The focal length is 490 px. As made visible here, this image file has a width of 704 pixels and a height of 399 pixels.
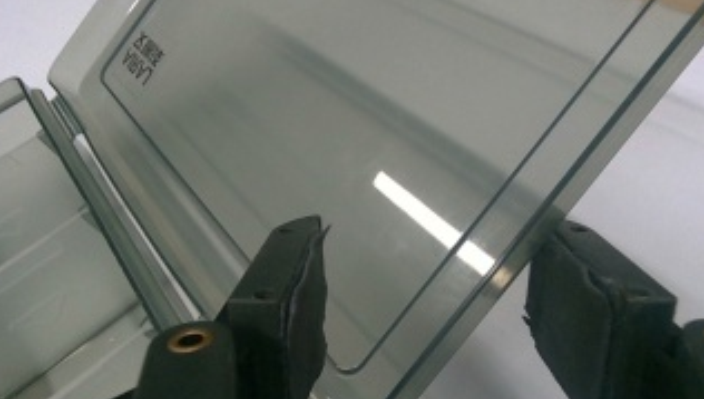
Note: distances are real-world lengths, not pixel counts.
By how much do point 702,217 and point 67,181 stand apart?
214 millimetres

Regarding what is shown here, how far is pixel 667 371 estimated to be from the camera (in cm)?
6.1

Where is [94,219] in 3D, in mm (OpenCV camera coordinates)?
(-71, 6, 139)

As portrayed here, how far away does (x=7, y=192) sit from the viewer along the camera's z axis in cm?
17.2

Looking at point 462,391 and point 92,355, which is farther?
point 92,355

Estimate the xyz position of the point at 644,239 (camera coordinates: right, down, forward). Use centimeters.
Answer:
(8.8, 1.2, 13.9)

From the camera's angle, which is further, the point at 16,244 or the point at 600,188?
the point at 16,244

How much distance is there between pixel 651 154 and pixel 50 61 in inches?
12.39

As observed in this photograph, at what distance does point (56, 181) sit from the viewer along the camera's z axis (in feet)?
0.592

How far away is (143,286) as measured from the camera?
0.100m

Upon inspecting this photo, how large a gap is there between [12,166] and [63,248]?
49 millimetres

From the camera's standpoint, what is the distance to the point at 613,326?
0.065m

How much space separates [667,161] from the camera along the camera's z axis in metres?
0.153

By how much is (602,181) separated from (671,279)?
0.039m

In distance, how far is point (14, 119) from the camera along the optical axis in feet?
0.667

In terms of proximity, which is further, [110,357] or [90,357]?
[90,357]

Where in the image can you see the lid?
(382, 143)

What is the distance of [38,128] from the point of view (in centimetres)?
20.9
